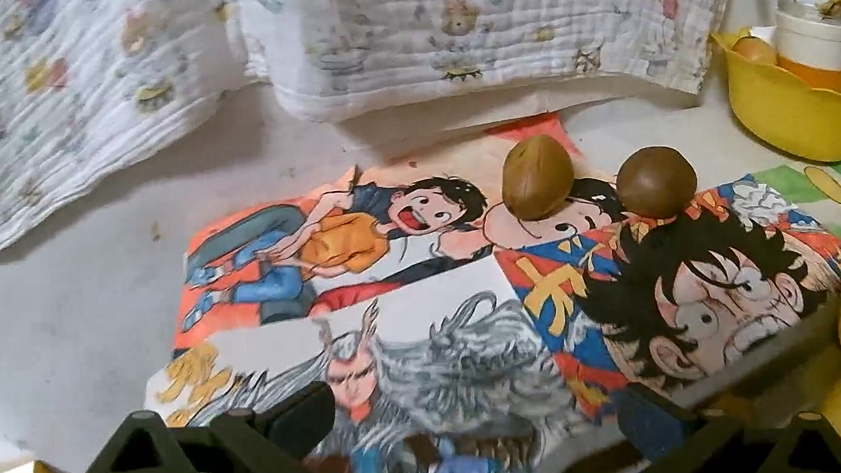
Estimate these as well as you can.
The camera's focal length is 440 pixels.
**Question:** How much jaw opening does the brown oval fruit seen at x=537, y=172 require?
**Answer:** 54 millimetres.

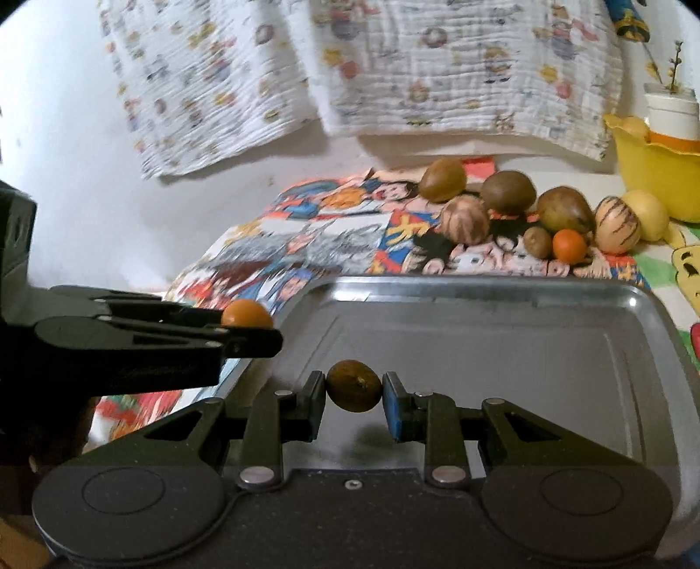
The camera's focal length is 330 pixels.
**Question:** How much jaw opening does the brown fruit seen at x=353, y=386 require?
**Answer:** 25 millimetres.

